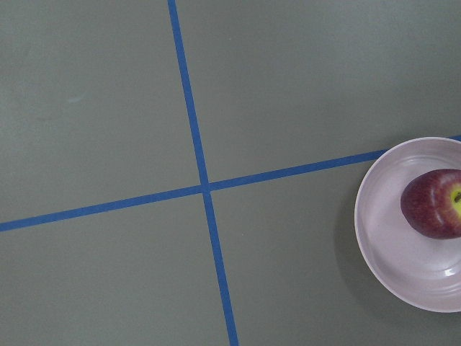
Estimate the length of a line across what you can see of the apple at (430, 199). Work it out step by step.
True size: about 7.1 cm
Endpoints: (430, 171), (430, 237)
Size in the image = 237 - 171 = 66 px
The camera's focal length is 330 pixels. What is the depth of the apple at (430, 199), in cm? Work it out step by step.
Depth = focal length * true size / size in the image = 330 * 7.1 / 66 = 35.5 cm
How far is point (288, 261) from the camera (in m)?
0.40
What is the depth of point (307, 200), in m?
0.41
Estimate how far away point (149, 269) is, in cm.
40.0
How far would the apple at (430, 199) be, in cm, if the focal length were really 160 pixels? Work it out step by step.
Depth = focal length * true size / size in the image = 160 * 7.1 / 66 = 17.2 cm
